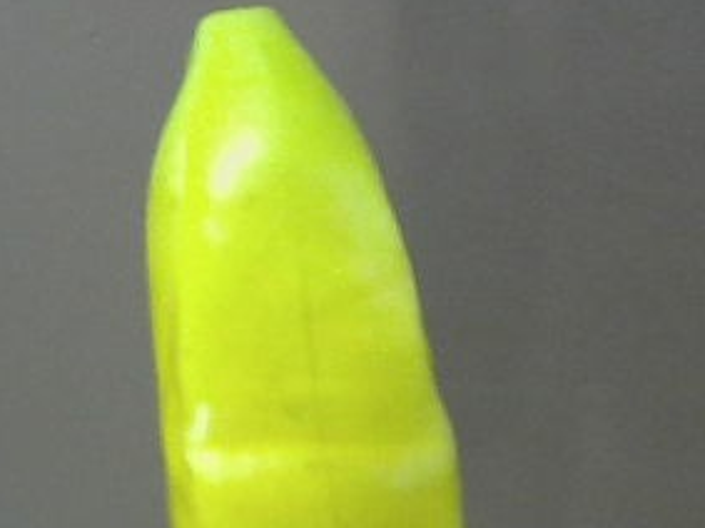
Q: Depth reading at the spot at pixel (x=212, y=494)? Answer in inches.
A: 5.0
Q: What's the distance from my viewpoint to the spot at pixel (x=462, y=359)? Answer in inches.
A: 13.1
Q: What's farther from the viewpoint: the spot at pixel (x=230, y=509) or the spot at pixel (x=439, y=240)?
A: spot at pixel (x=439, y=240)
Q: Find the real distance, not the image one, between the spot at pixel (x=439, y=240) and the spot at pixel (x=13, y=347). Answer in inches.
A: 6.7
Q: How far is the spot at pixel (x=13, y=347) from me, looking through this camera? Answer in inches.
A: 16.2
